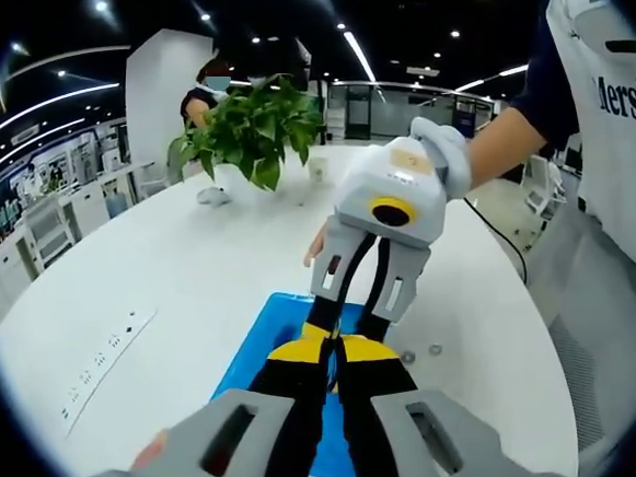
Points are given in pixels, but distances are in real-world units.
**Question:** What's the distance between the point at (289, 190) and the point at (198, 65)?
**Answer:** 341.2 cm

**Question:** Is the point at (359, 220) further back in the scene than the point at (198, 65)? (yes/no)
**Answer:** no

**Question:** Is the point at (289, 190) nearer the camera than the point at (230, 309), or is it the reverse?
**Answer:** the point at (230, 309)

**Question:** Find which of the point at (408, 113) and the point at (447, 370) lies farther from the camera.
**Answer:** the point at (408, 113)

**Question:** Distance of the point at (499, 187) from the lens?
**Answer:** 338.3 cm

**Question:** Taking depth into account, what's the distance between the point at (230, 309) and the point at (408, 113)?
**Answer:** 635.6 cm

